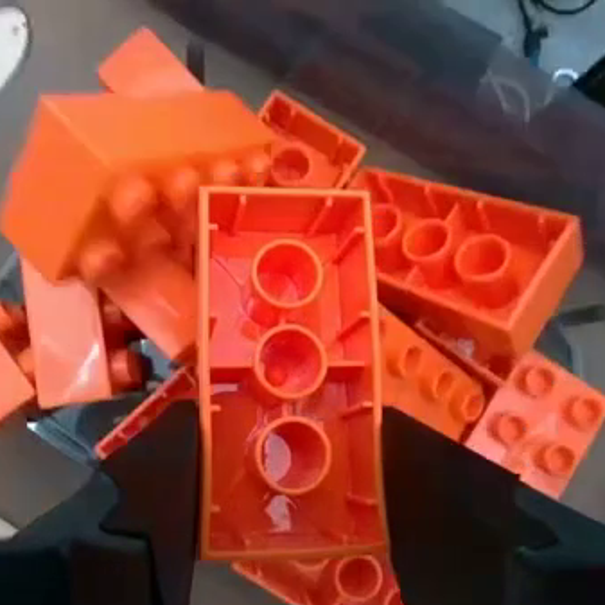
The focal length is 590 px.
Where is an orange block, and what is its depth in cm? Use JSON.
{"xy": [539, 424], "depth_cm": 16.2}
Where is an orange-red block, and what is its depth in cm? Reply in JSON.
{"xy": [288, 322], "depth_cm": 10.6}
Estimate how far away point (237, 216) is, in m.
0.107
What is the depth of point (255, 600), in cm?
18.5
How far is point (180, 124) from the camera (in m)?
0.126
